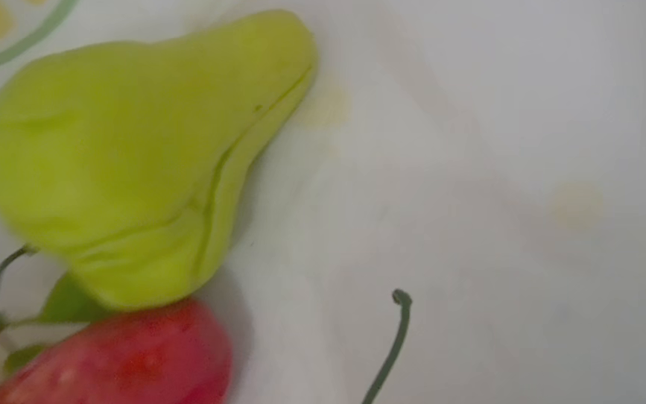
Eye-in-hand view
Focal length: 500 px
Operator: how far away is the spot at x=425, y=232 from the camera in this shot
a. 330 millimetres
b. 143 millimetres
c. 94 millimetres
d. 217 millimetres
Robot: b.
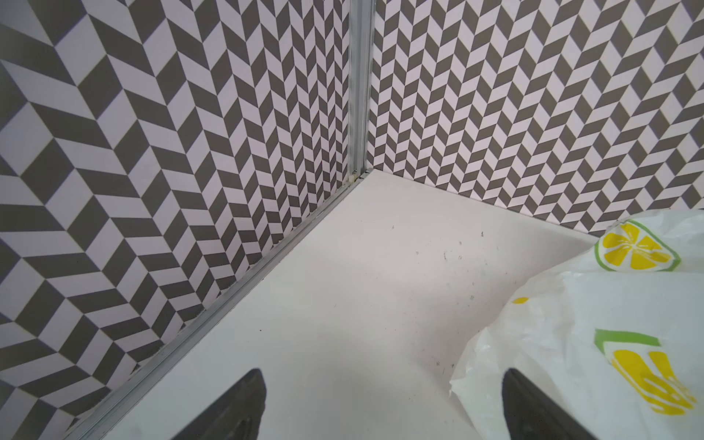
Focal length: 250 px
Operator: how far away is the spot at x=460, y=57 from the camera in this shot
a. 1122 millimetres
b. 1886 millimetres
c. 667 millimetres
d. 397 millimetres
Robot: d.
